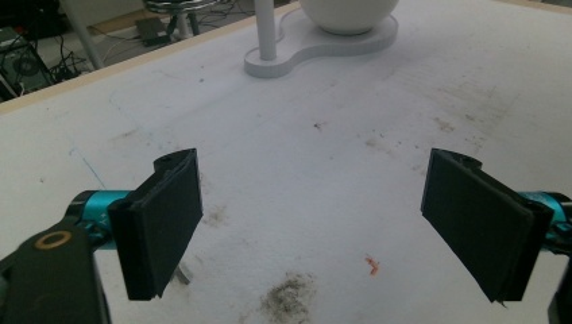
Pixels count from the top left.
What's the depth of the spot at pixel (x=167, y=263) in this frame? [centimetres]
Its depth is about 7.9 centimetres.
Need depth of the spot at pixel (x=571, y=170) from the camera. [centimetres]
It's roughly 22.7 centimetres from the lens.
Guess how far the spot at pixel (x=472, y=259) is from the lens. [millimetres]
Roughly 81 millimetres.
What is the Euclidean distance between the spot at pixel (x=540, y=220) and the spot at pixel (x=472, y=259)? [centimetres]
Looks like 2.3 centimetres.
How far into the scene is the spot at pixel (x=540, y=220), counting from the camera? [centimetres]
Approximately 6.4 centimetres.
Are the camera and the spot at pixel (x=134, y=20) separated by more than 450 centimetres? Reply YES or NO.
NO
